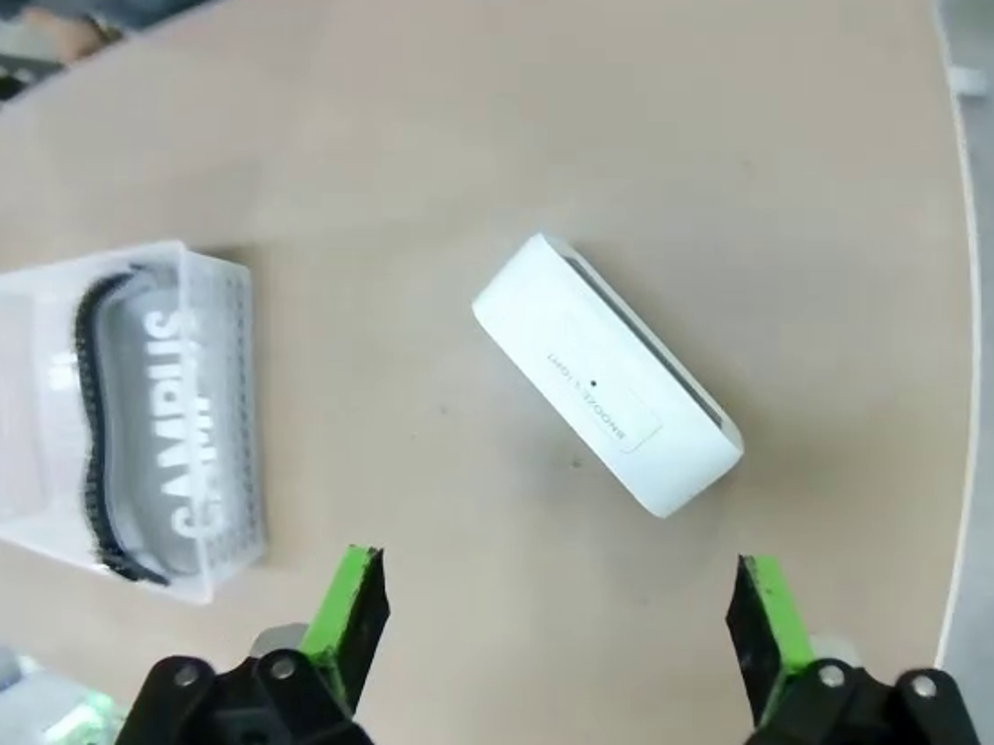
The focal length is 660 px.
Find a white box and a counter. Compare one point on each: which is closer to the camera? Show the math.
White box: pixel (608, 377), depth ≈ 27.6 cm
Counter: pixel (664, 100), depth ≈ 32.8 cm
Comparison: 27.6 < 32.8
Answer: white box
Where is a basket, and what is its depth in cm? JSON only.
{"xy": [105, 264], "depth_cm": 35.2}
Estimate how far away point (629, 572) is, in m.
0.348
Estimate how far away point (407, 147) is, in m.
0.369
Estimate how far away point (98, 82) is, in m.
0.443
